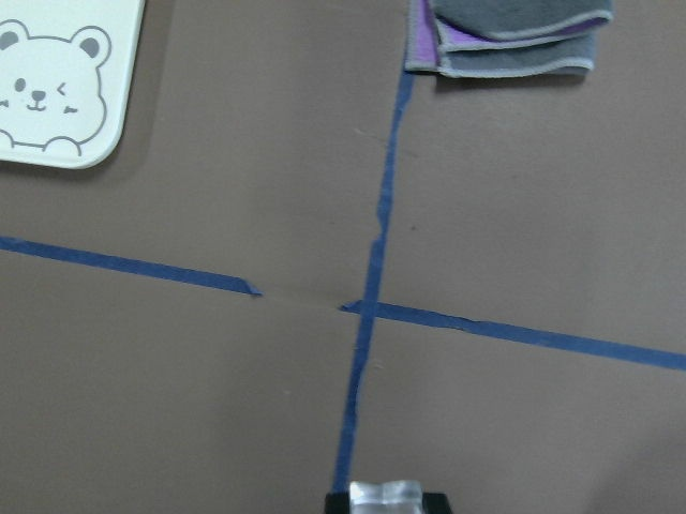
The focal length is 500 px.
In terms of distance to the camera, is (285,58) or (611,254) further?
(285,58)

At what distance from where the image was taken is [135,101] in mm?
360

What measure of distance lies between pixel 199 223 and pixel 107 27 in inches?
6.47

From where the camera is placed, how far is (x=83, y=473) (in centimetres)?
34.1

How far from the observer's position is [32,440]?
34.7 centimetres

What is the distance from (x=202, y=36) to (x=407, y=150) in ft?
0.564

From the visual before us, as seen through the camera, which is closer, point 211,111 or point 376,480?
point 376,480

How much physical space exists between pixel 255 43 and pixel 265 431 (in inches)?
10.62

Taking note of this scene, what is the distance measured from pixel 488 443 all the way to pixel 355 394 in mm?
89

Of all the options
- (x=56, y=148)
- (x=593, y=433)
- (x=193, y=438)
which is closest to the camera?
(x=593, y=433)

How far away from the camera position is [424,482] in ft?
1.037

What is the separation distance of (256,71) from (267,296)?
16.0cm

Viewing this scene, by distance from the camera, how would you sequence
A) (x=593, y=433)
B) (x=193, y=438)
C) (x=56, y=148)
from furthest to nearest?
(x=56, y=148) > (x=193, y=438) > (x=593, y=433)

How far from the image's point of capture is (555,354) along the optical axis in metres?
0.314

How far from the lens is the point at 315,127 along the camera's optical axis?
34.3 cm

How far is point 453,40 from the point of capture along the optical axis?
1.069 feet

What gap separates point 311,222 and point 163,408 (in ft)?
0.534

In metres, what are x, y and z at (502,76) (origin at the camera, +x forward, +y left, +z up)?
(0.326, -0.104, 0.118)

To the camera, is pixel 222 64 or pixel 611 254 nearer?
pixel 611 254

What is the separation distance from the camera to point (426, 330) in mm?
324

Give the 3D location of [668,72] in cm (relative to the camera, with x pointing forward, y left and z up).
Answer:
(31.9, -20.9, 11.9)

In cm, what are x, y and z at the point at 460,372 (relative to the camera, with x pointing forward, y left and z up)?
(32.0, -7.5, -7.5)

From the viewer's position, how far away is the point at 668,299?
1.015 ft
